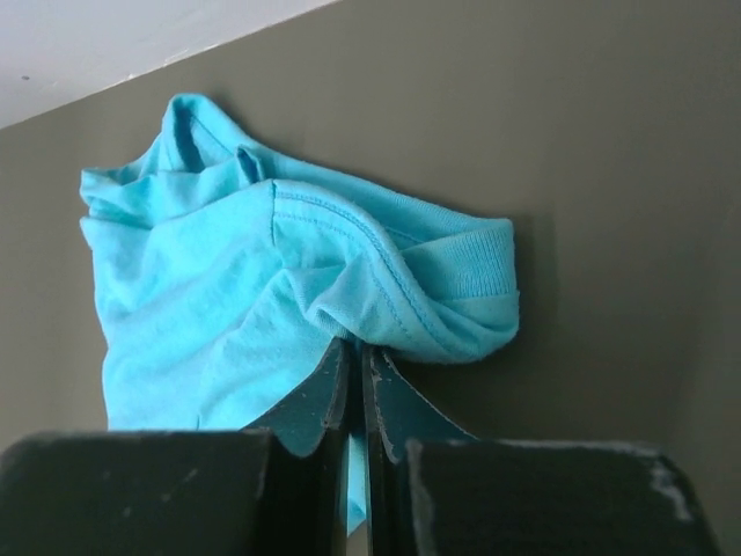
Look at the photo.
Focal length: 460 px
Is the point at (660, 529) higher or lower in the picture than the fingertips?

lower

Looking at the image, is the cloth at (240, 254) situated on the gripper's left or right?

left

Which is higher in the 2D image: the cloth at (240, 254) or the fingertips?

the cloth at (240, 254)

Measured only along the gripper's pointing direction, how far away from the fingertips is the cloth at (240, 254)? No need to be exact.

4 centimeters

